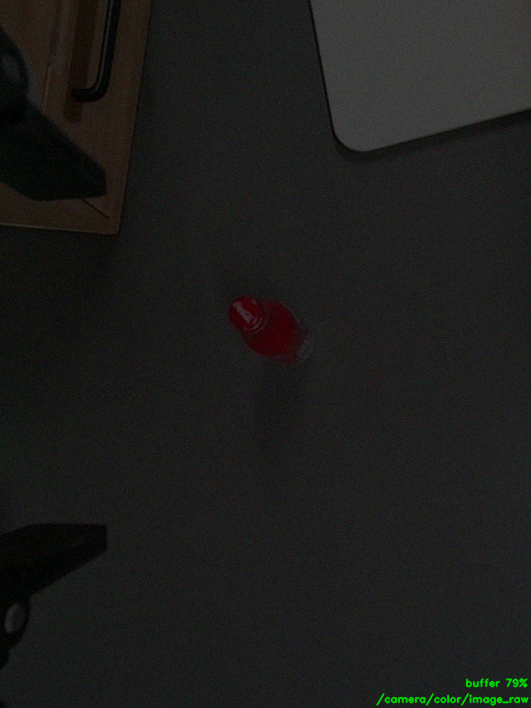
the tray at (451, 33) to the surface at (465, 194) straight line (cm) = 17.4
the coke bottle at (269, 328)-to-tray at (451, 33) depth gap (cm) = 11.0
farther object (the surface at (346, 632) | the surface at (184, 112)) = surface at (184, 112)
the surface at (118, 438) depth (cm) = 65.6
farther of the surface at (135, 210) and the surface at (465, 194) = surface at (135, 210)
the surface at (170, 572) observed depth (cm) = 62.8
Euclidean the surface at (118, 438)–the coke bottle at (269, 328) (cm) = 27.3
